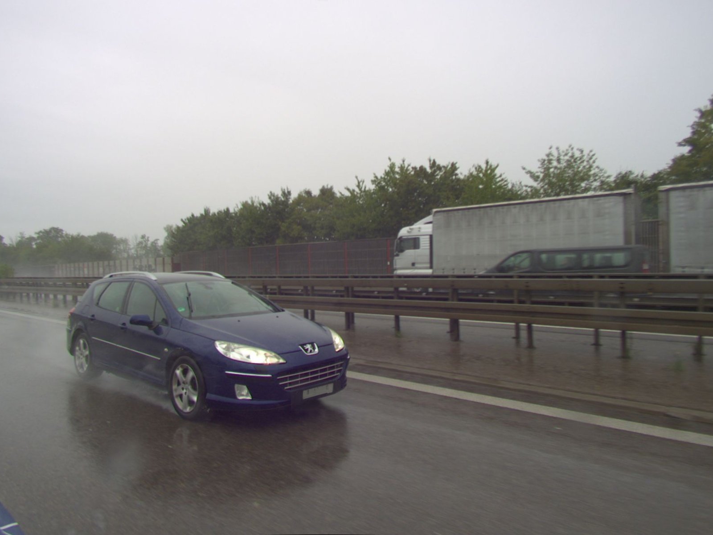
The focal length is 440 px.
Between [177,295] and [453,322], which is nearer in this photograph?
[177,295]

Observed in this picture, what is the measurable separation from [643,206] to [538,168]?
48.6ft

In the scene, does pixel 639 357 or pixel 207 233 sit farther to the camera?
pixel 207 233

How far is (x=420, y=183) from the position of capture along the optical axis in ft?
106

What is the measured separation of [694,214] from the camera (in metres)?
15.6

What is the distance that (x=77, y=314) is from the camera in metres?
5.99

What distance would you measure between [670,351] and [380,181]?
31417mm

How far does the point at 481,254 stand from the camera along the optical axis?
19.8m

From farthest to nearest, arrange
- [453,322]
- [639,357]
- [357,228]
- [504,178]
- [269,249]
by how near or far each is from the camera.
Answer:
[269,249]
[357,228]
[504,178]
[453,322]
[639,357]

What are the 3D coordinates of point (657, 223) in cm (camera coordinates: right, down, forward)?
(1032, -148, 1613)

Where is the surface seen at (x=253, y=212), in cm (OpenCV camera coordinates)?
(-1080, -558, 4550)

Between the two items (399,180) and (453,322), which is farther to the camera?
(399,180)

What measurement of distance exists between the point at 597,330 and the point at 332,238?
3456cm

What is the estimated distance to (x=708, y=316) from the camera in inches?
239

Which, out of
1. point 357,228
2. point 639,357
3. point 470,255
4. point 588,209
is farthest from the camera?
point 357,228

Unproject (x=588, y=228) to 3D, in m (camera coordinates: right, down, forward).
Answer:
(8.65, -1.42, 17.37)

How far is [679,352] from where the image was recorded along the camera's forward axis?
6.76 meters

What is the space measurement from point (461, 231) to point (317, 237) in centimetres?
2205

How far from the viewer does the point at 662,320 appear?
6.38 m

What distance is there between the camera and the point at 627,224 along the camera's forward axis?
656 inches

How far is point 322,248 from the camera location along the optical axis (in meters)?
36.7

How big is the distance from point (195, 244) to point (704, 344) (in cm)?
5037

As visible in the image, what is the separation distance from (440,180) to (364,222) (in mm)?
6413
